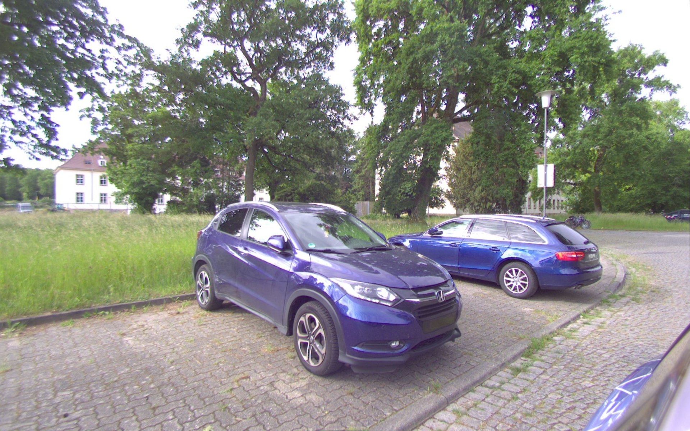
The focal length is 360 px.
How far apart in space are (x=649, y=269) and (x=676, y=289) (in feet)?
9.56

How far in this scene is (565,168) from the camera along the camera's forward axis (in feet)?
158

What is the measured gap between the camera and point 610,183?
1788 inches

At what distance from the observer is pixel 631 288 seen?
7.36 m

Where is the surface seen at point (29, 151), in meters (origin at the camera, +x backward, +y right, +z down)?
(-22.45, -19.58, -3.65)

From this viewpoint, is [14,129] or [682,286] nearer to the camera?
[682,286]

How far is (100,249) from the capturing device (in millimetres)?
6428

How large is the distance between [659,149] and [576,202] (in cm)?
1300

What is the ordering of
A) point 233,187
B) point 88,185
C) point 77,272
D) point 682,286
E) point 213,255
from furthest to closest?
point 88,185 > point 233,187 > point 682,286 > point 77,272 > point 213,255

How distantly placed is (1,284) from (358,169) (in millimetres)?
66934

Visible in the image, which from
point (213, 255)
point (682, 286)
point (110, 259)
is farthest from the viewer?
point (682, 286)

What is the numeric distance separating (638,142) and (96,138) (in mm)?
67787

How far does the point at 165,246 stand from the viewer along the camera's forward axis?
6.62 meters

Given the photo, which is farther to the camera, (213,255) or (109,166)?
(109,166)

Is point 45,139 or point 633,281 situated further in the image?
point 45,139

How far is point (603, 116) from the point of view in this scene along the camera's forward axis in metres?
44.9

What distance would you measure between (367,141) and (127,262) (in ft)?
90.2

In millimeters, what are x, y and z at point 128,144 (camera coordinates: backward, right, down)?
(-41505, -24660, -7546)

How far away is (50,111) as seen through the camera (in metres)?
21.6

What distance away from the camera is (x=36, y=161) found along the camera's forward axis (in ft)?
75.8

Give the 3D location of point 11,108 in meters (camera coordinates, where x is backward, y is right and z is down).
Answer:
(-20.27, -18.68, -5.62)

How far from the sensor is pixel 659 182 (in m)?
52.7

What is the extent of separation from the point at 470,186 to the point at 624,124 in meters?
20.7
